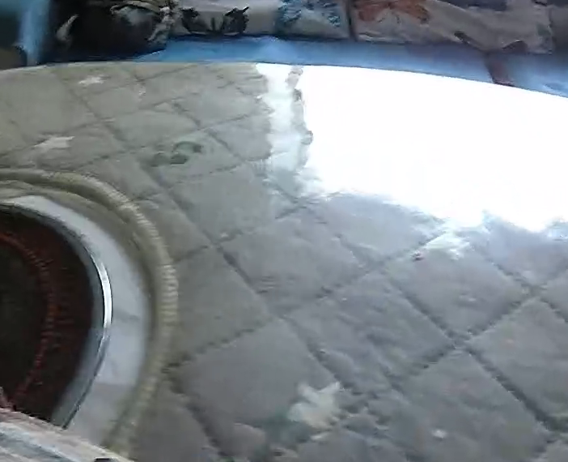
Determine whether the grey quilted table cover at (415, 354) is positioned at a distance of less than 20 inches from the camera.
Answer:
yes
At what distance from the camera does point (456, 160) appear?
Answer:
Depth: 14.1 inches.
